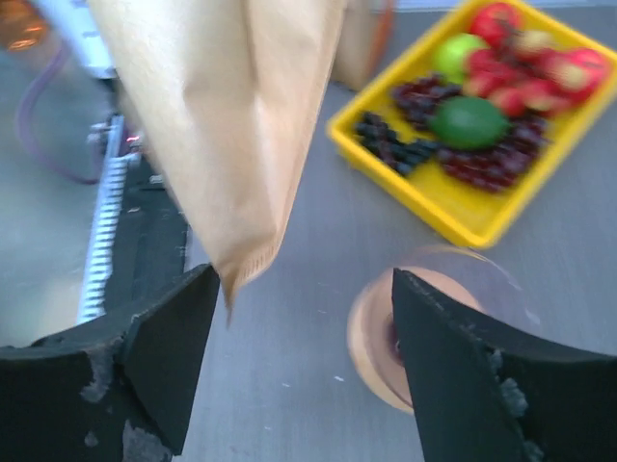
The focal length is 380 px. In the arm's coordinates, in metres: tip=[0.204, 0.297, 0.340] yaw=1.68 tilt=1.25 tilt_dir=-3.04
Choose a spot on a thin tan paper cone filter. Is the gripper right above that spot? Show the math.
Thin tan paper cone filter: at (224, 77)
Going straight down, the gripper lands at: (308, 345)
Gap right in the image ~ -0.022 m
Gap up in the image ~ 0.043 m
Image right, in the arm's axes = (cos(yaw), sin(yaw)) = (cos(1.68), sin(1.68)) = (-0.109, 0.994)
Image up, in the arm's axes = (-sin(yaw), cos(yaw)) = (-0.994, -0.109)
Move = gap right * image right + gap up * image up = -0.022 * (-0.109, 0.994) + 0.043 * (-0.994, -0.109) = (-0.040, -0.027) m
New position = tip + move = (0.204, 0.297) + (-0.040, -0.027) = (0.164, 0.270) m
Length of the move = sqrt((-0.040)**2 + (-0.027)**2) = 0.048 m
Lined up (within 0.02 m)? 0.048 >= 0.02, so no
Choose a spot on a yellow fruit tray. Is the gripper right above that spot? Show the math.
Yellow fruit tray: at (472, 217)
Going straight down, the gripper lands at: (308, 345)
Gap right in the image ~ 0.217 m
Gap up in the image ~ 0.163 m
Image right, in the arm's axes = (cos(yaw), sin(yaw)) = (cos(1.68), sin(1.68)) = (-0.109, 0.994)
Image up, in the arm's axes = (-sin(yaw), cos(yaw)) = (-0.994, -0.109)
Move = gap right * image right + gap up * image up = 0.217 * (-0.109, 0.994) + 0.163 * (-0.994, -0.109) = (-0.186, 0.198) m
New position = tip + move = (0.204, 0.297) + (-0.186, 0.198) = (0.018, 0.495) m
Length of the move = sqrt((-0.186)**2 + 0.198**2) = 0.272 m
Lined up (within 0.02 m)? 0.272 >= 0.02, so no
